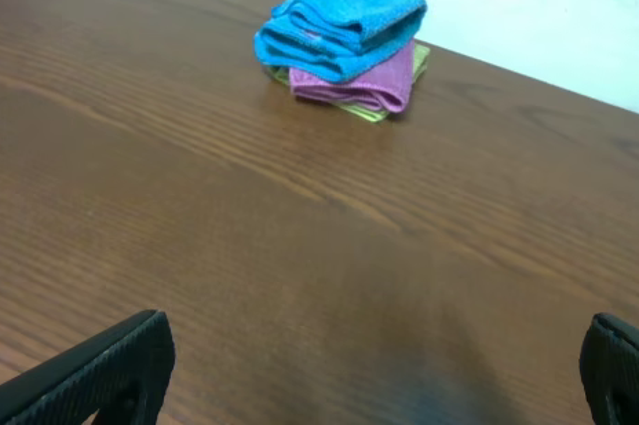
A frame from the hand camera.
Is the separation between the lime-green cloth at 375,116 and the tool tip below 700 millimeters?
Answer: yes
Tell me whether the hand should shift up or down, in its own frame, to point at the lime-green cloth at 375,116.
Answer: down
